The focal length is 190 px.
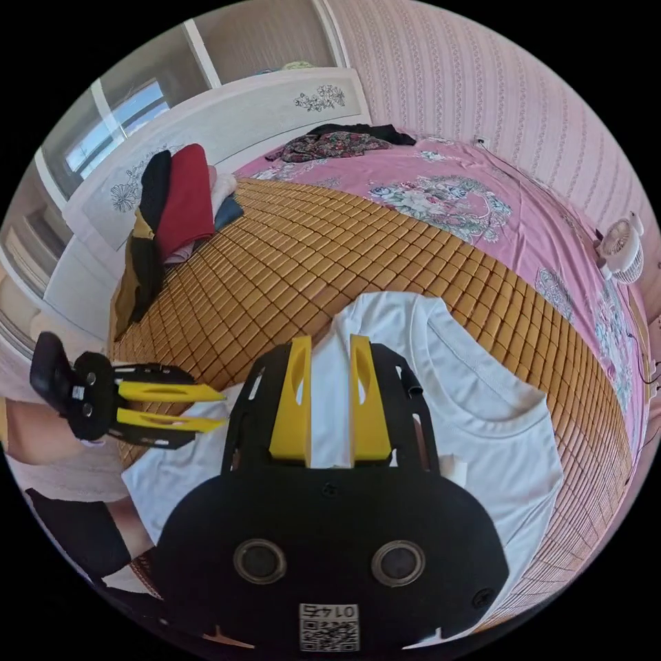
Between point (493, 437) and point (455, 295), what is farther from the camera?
point (455, 295)

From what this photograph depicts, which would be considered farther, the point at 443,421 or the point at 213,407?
the point at 213,407

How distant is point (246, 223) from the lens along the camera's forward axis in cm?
38.1

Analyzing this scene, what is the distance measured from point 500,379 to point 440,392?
77 millimetres

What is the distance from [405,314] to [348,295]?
0.078m

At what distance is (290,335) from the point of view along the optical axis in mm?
236

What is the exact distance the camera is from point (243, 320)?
0.259 metres

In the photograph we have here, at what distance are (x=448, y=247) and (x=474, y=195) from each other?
27.2 cm

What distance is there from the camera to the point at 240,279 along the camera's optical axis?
294 mm

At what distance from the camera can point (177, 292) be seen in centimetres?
32.6

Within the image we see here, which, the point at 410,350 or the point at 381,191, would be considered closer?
the point at 410,350

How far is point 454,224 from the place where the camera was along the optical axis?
0.928 ft

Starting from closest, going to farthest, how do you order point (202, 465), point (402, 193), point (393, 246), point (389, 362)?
1. point (389, 362)
2. point (202, 465)
3. point (393, 246)
4. point (402, 193)

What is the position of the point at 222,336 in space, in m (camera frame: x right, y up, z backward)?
(-0.160, 0.002, -0.255)

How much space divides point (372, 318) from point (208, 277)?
1.035ft

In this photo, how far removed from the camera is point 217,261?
0.333 metres

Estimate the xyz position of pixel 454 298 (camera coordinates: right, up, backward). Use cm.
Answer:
(16.0, 5.1, -21.9)

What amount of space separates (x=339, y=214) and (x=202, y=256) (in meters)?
0.315

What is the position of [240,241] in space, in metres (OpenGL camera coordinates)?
(-0.190, 0.200, -0.348)

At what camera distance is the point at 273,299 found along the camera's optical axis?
26.5cm

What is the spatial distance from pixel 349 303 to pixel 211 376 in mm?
208

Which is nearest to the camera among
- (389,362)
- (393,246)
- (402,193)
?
(389,362)

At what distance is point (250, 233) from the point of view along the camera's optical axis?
1.163 ft
